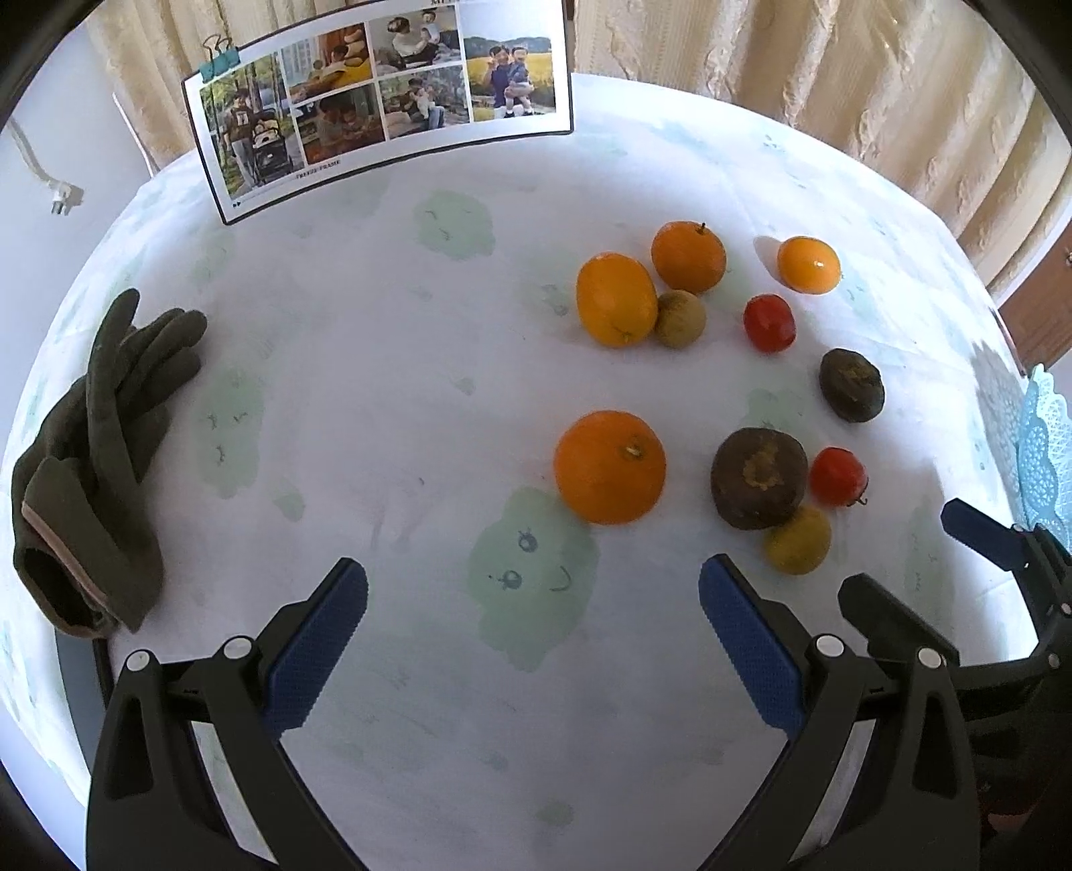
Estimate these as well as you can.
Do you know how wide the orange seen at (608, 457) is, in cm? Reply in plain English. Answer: The estimated width of the orange seen at (608, 457) is 3.7 centimeters.
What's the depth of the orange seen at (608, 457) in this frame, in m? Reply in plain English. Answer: The distance from the camera to the orange seen at (608, 457) is 0.126 meters.
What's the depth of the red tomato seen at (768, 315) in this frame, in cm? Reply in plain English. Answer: The red tomato seen at (768, 315) is at a depth of 16.8 centimeters.
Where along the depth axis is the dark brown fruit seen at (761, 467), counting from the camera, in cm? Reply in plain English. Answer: The dark brown fruit seen at (761, 467) has a depth from the camera of 13.5 centimeters.
